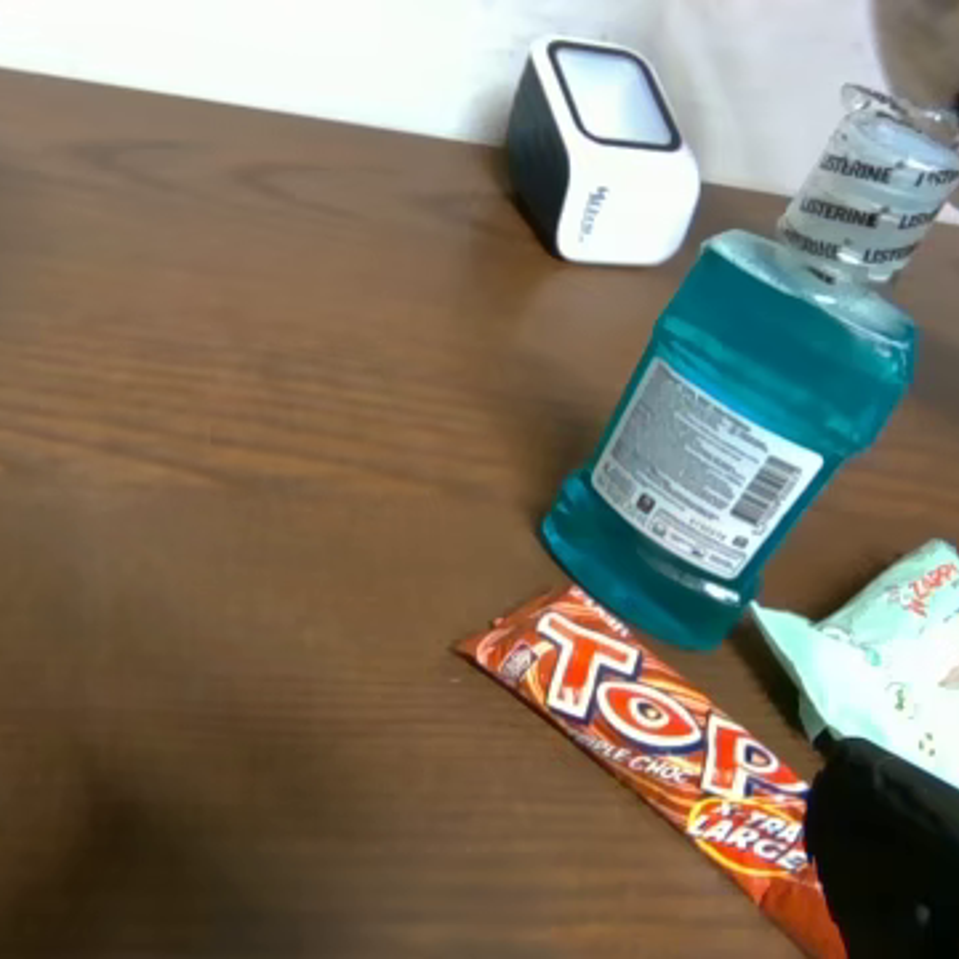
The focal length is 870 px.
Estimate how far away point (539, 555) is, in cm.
32.6
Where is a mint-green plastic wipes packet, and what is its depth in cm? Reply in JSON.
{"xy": [928, 669], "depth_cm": 29.1}
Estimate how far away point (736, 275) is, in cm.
23.7
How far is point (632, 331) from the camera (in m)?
0.46
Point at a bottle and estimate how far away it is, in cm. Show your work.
Location: (773, 371)
Endpoints: (676, 296), (884, 426)
Span in pixels = sqrt((884 - 676)^2 + (426 - 296)^2) = 245 px
Actual span: about 6.7 cm
Depth = focal length * actual span / span in pixels = 870 * 6.7 / 245 = 23.8 cm
